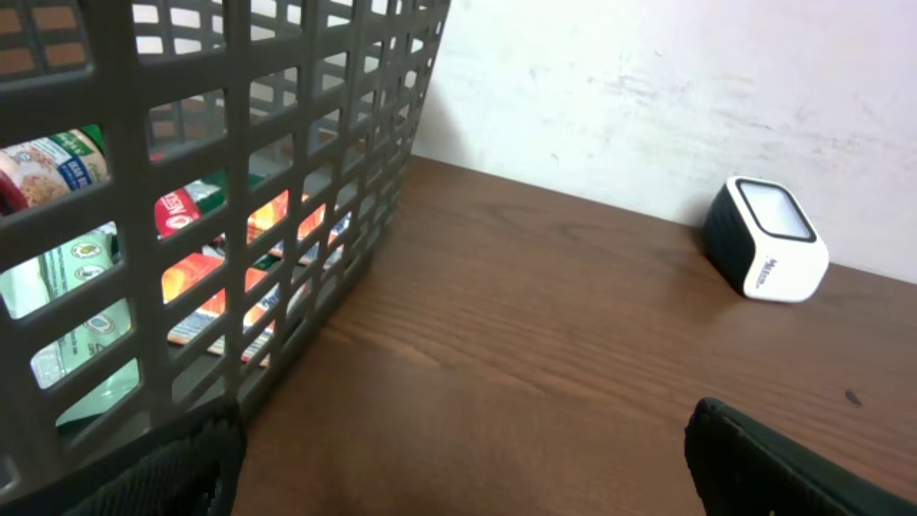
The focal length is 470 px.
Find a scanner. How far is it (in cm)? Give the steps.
Pixel: (765, 240)
Opposite edges: (719, 191), (808, 296)
Size in pixels = √((808 − 719)² + (296 − 191)²) = 138 px
Physical size ≈ 13.9 cm
Depth = focal length × physical size / size in pixels = 470 × 13.9 / 138 = 47.3 cm
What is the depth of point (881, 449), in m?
0.339
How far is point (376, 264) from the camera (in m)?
0.398
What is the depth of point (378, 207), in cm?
34.5
